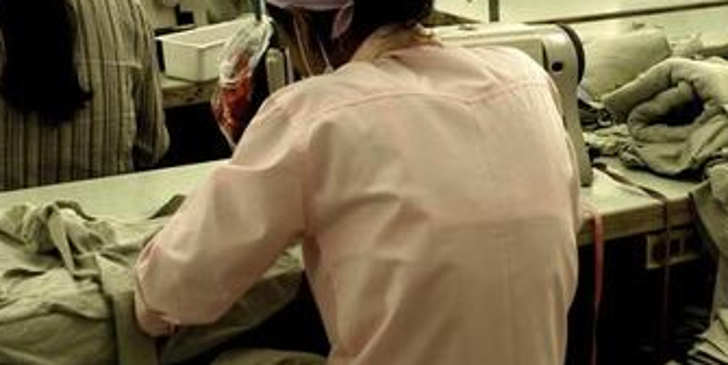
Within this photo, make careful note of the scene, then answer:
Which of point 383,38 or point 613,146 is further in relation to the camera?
point 613,146

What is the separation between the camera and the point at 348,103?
7.02 feet

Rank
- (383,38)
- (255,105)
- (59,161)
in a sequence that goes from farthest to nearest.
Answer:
(59,161)
(255,105)
(383,38)

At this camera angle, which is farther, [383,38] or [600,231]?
[600,231]

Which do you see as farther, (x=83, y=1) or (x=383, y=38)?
(x=83, y=1)

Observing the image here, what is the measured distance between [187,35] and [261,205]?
1.72 metres

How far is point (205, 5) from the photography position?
165 inches

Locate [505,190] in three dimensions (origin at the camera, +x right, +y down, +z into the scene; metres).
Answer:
(0.17, 0.01, 2.16)

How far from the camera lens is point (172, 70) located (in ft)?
12.3

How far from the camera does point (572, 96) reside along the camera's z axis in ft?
9.61

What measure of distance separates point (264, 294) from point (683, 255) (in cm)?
84

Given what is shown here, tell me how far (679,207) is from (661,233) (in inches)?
2.1

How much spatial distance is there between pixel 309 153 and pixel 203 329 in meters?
0.37

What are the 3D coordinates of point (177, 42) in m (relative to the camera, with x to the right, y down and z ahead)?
(-0.38, -0.28, 3.74)

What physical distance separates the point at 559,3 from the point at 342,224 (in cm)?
269

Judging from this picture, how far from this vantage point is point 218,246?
2.15 m

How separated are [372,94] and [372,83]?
2 centimetres

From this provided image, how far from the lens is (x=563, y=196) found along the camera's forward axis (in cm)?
225

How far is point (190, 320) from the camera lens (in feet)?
7.32

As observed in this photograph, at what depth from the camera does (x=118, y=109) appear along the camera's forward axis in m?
3.33

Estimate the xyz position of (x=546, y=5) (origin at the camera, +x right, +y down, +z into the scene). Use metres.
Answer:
(0.47, -0.45, 4.69)

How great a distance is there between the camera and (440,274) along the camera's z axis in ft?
6.90

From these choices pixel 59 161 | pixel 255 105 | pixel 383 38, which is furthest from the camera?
pixel 59 161
